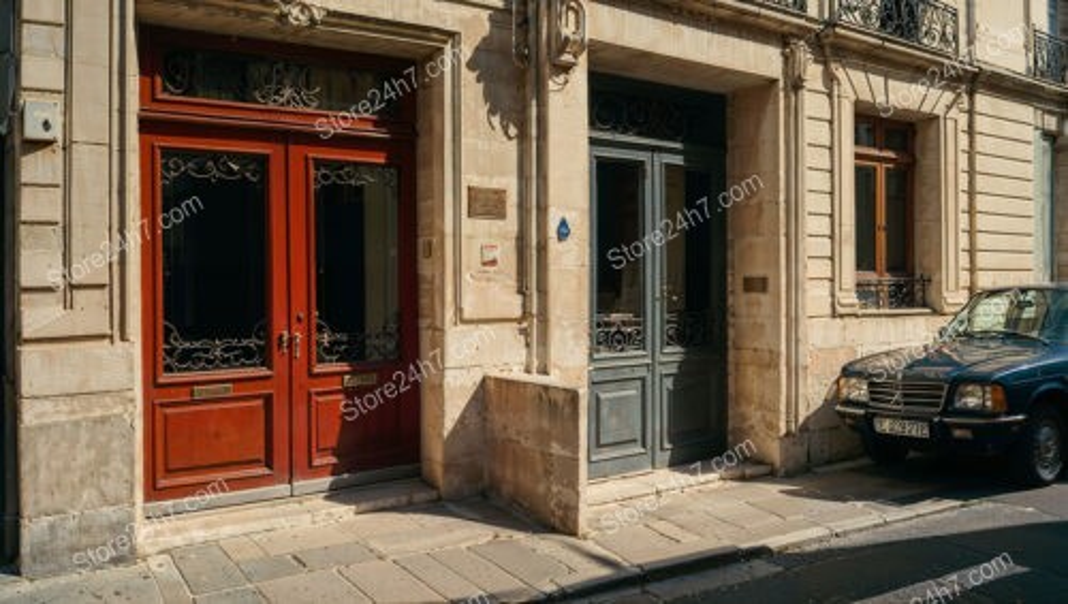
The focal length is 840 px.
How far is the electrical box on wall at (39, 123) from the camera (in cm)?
515.2
